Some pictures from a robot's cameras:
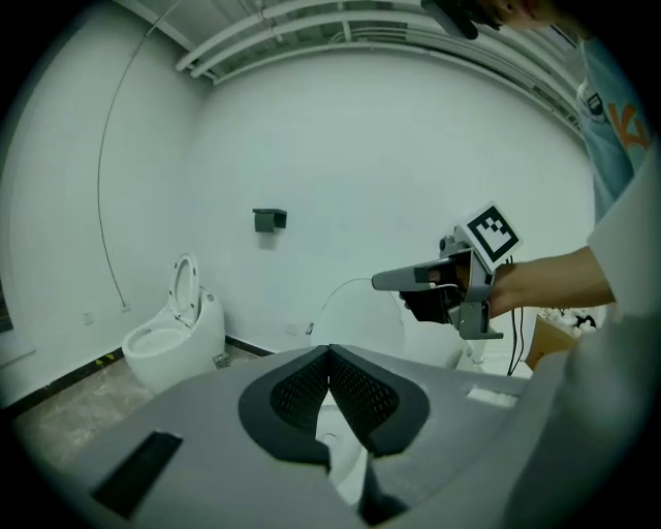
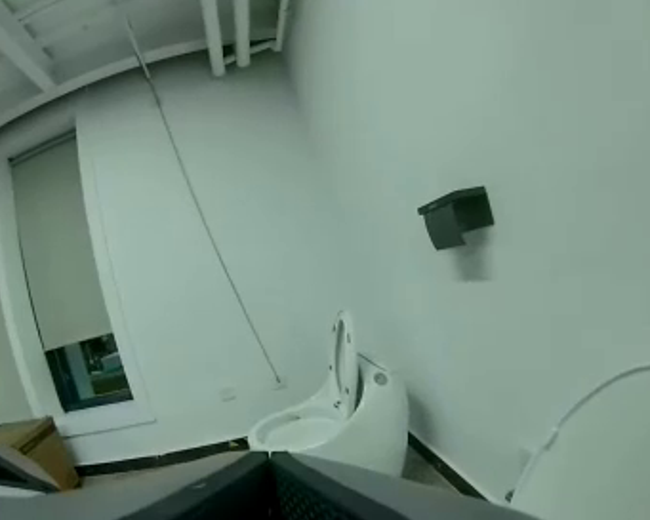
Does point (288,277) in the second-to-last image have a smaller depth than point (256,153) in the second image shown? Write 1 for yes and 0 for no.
1
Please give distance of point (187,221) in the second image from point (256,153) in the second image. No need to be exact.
approximately 0.65 m
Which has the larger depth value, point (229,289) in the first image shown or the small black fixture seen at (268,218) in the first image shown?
point (229,289) in the first image shown
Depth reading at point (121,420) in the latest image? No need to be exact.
approximately 1.43 m
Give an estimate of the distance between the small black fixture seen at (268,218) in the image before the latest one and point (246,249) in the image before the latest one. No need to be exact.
approximately 0.33 m
